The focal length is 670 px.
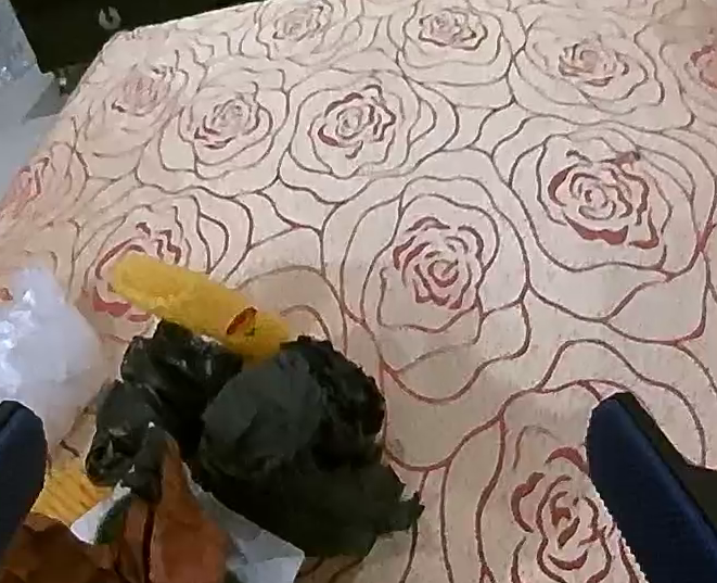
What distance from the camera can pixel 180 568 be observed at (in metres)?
0.154

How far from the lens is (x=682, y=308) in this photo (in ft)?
0.898

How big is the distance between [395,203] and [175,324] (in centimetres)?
15.3

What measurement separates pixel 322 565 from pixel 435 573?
4.1 cm

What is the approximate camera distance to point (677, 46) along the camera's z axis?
1.370 feet

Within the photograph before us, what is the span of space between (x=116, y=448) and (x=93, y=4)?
4.548ft

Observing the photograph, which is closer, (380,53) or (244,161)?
(244,161)

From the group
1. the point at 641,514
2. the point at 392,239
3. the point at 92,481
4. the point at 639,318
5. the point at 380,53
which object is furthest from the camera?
the point at 380,53

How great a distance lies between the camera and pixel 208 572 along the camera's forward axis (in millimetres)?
159

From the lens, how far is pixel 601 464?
108mm

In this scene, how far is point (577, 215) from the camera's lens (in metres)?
0.326

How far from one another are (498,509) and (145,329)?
0.196 m

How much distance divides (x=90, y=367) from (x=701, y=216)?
11.97 inches

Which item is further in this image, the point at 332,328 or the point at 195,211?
the point at 195,211

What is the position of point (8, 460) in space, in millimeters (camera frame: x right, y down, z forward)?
(-53, 27, 91)

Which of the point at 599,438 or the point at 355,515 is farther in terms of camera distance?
the point at 355,515

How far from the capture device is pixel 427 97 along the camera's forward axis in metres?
0.427

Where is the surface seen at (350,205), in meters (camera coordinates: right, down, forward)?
(-0.004, -0.047, 0.368)

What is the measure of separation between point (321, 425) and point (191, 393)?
6.2 cm

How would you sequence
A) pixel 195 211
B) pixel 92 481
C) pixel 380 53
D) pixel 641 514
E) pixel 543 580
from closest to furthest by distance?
pixel 641 514
pixel 543 580
pixel 92 481
pixel 195 211
pixel 380 53

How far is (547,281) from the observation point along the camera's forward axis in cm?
30.2

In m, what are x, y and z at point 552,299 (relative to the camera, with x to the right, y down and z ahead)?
(0.088, 0.004, 0.295)

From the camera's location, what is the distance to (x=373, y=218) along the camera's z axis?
0.356 meters
